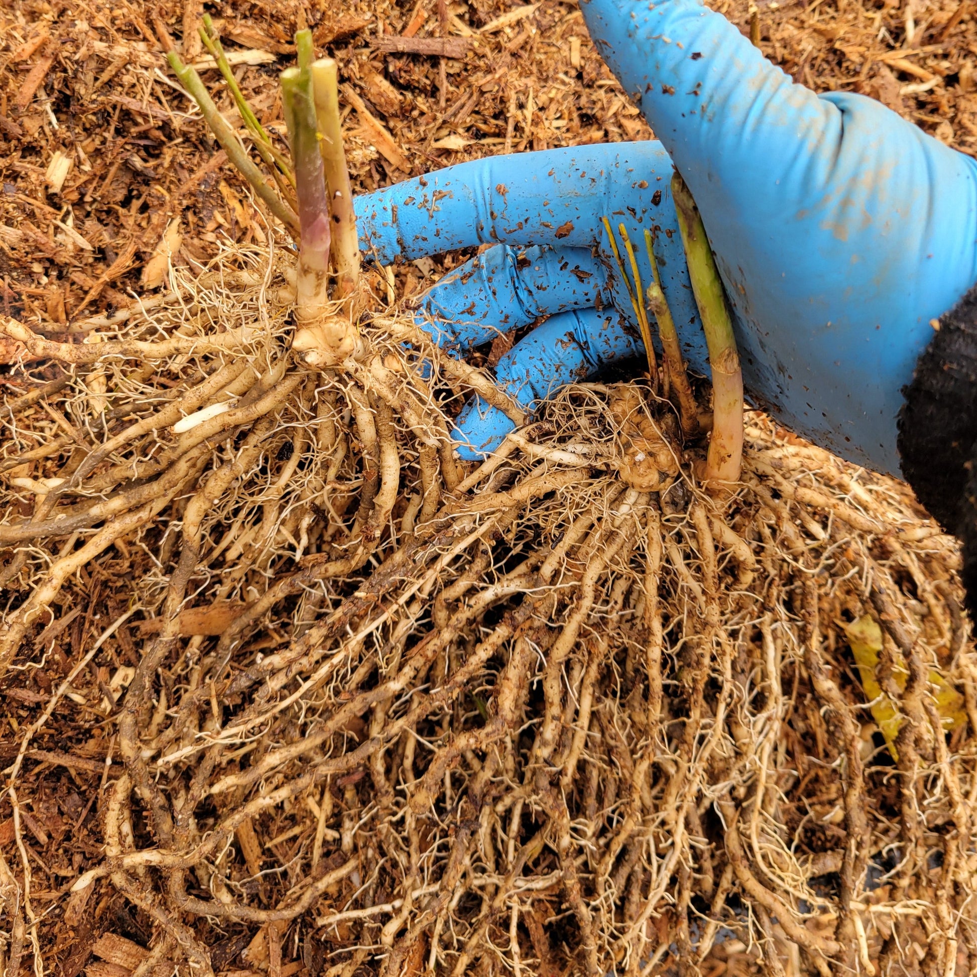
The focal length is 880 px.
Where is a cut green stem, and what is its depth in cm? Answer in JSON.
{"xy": [715, 343], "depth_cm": 17.3}
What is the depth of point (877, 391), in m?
0.155
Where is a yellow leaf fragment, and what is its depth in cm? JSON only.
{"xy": [900, 675], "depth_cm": 22.5}
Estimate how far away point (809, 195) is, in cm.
14.4
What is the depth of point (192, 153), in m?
0.237
